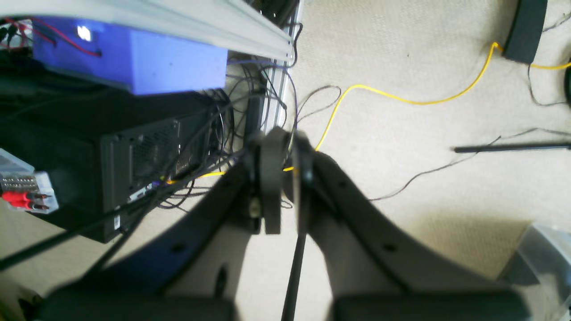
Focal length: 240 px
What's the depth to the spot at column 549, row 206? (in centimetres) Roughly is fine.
Looks like 78 centimetres.

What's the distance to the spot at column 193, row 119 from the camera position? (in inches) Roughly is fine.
About 26 inches.

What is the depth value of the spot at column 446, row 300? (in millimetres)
37 millimetres, roughly.

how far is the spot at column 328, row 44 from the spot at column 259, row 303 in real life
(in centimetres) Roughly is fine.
It comes to 109 centimetres.

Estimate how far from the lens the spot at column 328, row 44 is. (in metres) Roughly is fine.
Roughly 0.73 metres.

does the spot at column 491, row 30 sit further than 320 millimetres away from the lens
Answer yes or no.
yes

